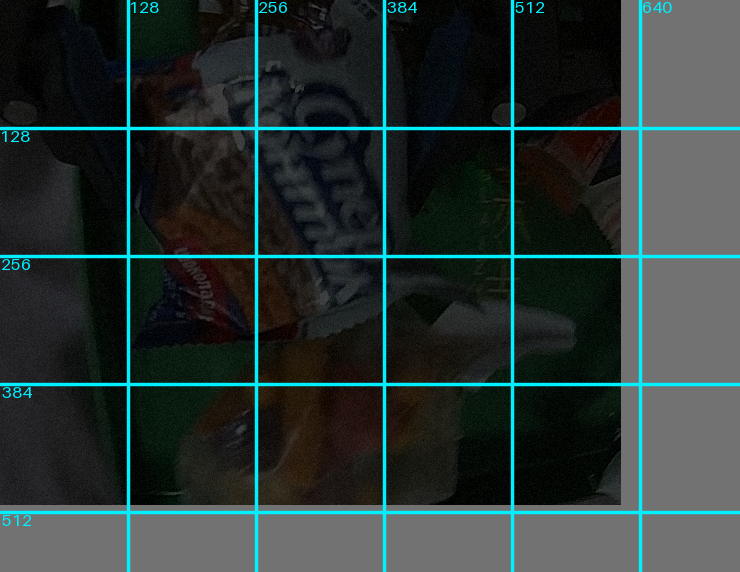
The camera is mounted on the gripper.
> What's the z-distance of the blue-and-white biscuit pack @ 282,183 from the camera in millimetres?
Looks like 87 millimeters.
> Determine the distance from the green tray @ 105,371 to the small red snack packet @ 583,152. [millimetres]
About 176 millimeters, straight-line.
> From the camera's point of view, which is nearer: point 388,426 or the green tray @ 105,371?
Point 388,426, it seems.
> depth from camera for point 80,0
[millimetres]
It's roughly 113 millimeters from the lens.
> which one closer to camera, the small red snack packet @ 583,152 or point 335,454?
Point 335,454 is in front.
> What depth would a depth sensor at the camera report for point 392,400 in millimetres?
The camera is 115 millimeters from point 392,400.
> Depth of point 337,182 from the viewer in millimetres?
Approximately 87 millimeters.
